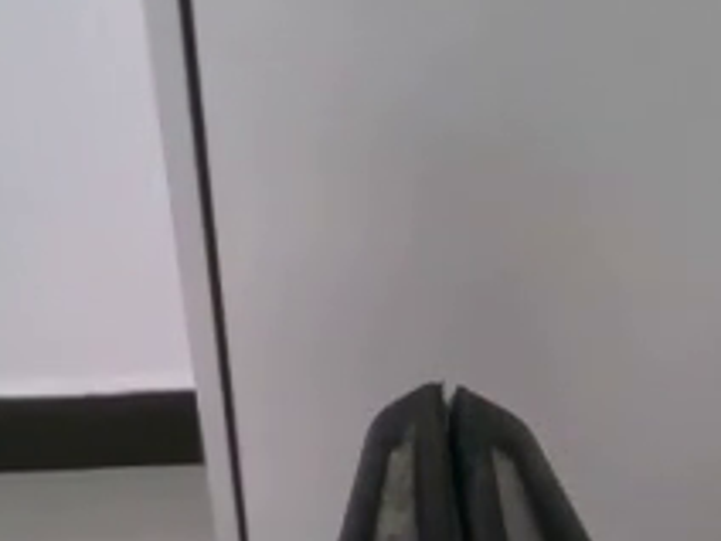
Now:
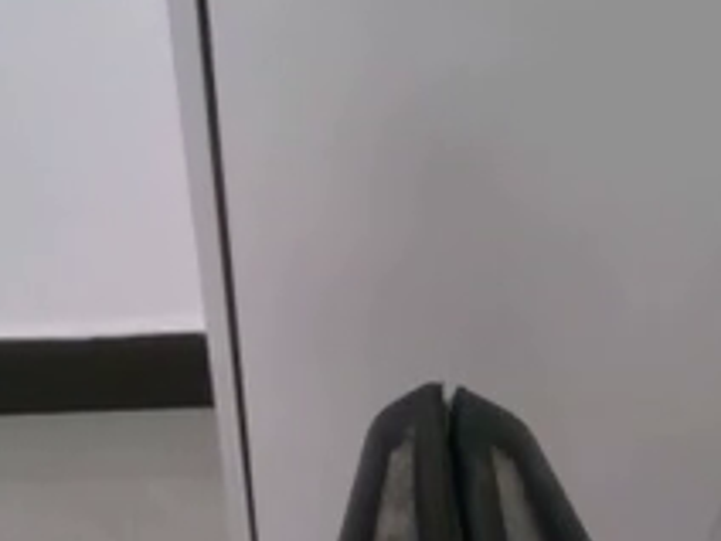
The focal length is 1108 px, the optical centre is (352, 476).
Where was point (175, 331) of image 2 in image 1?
[170, 388]
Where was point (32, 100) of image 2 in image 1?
[19, 156]
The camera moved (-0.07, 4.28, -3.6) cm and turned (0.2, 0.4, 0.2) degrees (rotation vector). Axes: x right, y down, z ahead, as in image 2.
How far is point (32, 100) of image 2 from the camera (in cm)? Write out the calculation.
Match in image 1: (19, 156)
Lens distortion: small
With the camera's turn undone = (19, 156) rotated by (-0.2, -0.4, -0.2) degrees = (10, 161)
Parallax in y = 161 − 100 = 61 px
Pixels from centre = 161 − 476 = -315 px
Depth = (focal length × move down − pixels from centre × move ahead) ÷ parallax = (1108 × 4.28 − (-315) × (-3.6)) ÷ 61 = (4742.24 − 1134) ÷ 61 = 3608.24 ÷ 61 = 59.2 cm
